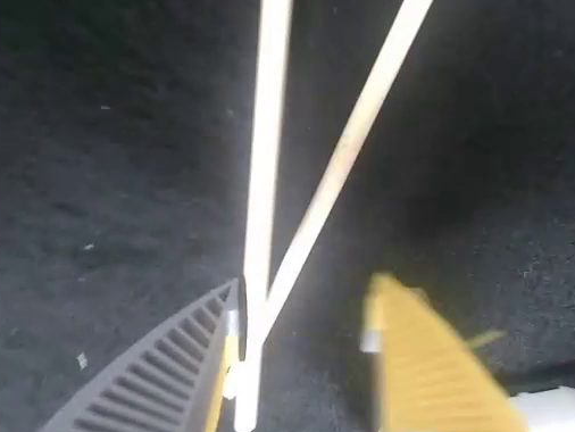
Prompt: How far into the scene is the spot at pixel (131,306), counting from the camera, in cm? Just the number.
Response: 15.6

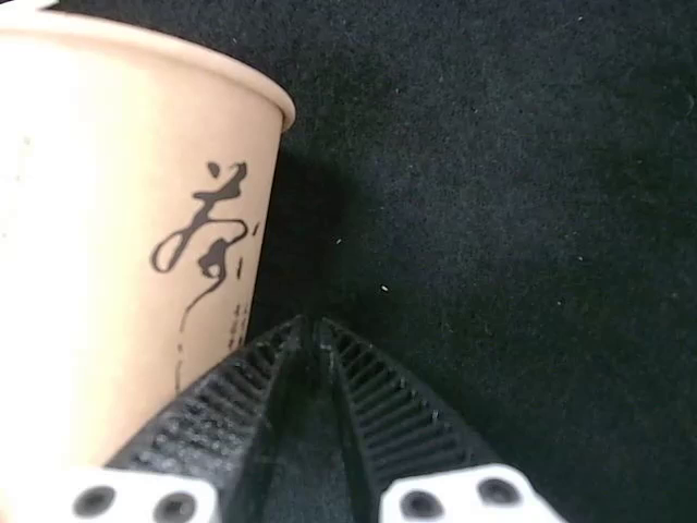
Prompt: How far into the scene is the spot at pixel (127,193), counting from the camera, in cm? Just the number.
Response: 9.2

